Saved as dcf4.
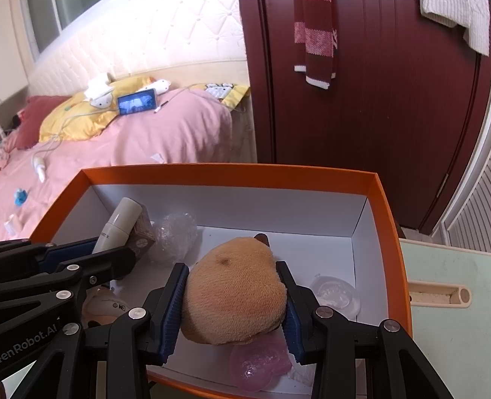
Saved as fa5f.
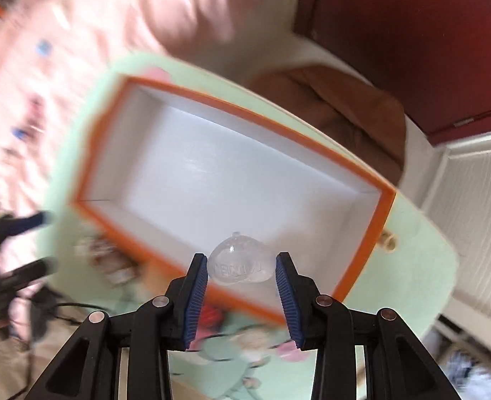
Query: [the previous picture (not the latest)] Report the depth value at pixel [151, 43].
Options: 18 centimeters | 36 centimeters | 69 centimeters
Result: 69 centimeters
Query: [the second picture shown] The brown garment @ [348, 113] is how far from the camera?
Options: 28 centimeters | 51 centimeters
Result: 51 centimeters
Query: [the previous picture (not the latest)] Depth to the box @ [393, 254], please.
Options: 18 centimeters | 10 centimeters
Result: 10 centimeters
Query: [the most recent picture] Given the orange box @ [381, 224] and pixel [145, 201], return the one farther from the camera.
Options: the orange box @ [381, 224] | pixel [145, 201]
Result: pixel [145, 201]
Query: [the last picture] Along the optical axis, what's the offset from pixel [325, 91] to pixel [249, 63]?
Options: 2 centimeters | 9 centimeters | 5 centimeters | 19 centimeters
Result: 19 centimeters
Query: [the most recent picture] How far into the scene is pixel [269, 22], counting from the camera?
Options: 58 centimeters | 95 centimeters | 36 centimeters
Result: 58 centimeters
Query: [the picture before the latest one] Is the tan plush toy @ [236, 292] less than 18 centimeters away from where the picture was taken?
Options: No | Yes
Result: Yes
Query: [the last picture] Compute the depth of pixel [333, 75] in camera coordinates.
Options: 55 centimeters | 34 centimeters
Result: 55 centimeters
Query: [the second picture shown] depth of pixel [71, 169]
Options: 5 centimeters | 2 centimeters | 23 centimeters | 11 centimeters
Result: 23 centimeters
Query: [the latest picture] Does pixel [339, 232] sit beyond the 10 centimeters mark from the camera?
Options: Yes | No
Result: Yes
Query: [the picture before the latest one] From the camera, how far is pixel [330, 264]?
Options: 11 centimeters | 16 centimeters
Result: 16 centimeters
